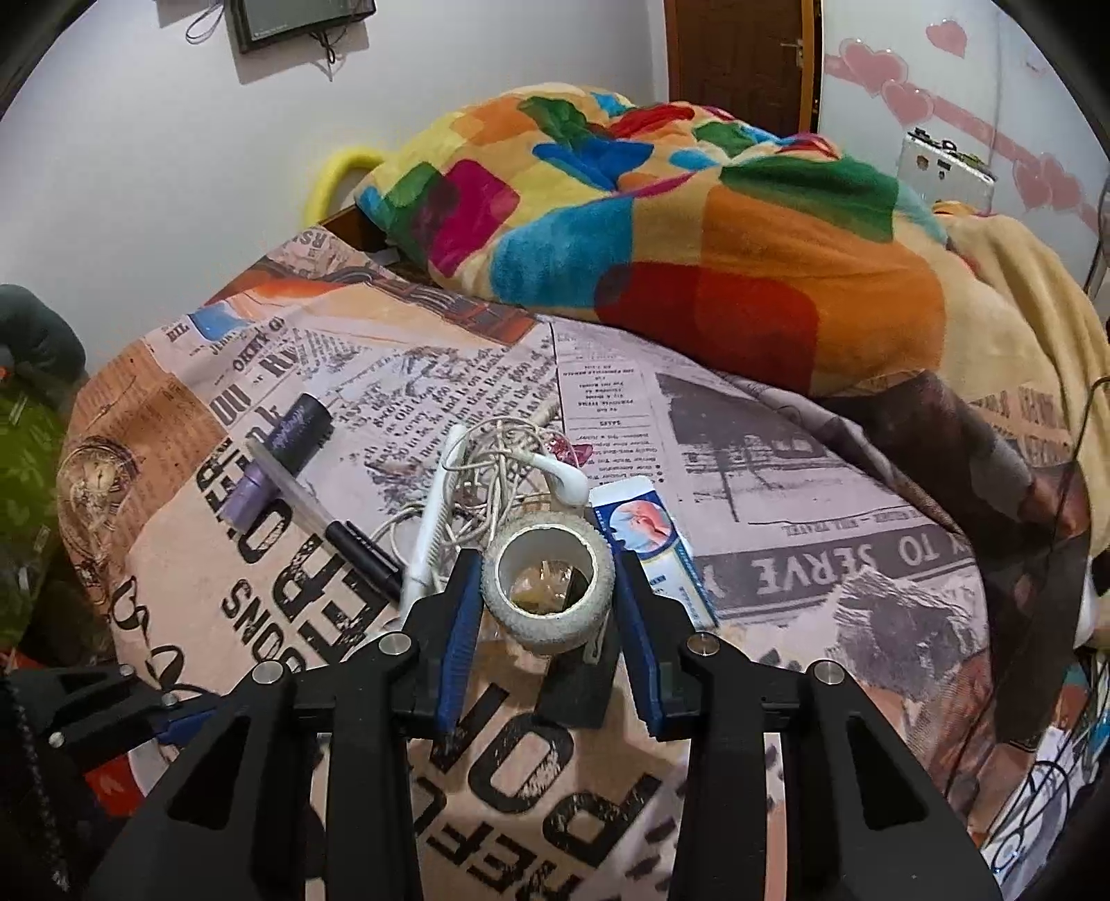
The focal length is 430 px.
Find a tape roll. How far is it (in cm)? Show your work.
Location: (533, 539)
Edge pixels: (506, 631), (595, 528)
Apparent size = sqrt((595 - 506)**2 + (631 - 528)**2) = 136 px
Actual size ~ 3.7 cm
Distance from the camera = focal length * actual size / apparent size = 430 * 3.7 / 136 = 11.7 cm
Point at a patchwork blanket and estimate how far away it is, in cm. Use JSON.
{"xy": [761, 254], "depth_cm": 24.0}
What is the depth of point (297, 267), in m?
0.51
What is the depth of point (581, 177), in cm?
43.1
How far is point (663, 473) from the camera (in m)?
0.19
